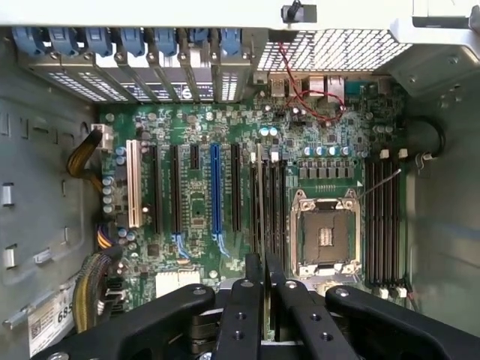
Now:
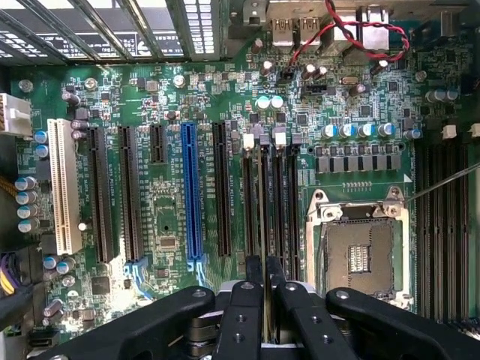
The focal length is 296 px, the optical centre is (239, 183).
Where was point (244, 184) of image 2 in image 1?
[250, 185]
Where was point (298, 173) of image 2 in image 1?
[286, 178]
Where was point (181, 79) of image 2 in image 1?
[211, 115]
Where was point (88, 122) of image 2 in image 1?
[149, 141]
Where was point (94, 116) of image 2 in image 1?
[152, 137]
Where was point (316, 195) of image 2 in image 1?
[297, 193]
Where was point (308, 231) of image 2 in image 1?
[292, 217]
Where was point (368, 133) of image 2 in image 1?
[333, 153]
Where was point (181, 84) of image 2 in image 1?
[210, 118]
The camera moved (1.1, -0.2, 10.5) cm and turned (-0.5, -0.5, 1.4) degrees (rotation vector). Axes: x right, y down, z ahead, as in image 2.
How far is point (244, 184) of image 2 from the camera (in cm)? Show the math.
Match in image 1: (250, 185)
Lens distortion: small
With the camera's turn undone = (250, 185) rotated by (0.5, 0.5, -1.4) degrees = (253, 182)
Shift in x = 253 - 244 = 9 px, too small to triangulate
Estimated depth ~ 20.4 cm
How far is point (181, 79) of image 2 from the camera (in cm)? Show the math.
Match in image 1: (211, 115)
Lens distortion: small
With the camera's turn undone = (211, 115) rotated by (0.5, 0.5, -1.4) degrees = (212, 113)
Shift in y = 113 - 79 = 34 px
Pixels from centre = 113 - 183 = -70 px
Depth = (focal length * move down - pixels from centre * move ahead) / shift = (296 * (-0.2) - (-70) * 10.5) / 34 = (-59.2 - (-735)) / 34 = 675.8 / 34 = 19.9 cm
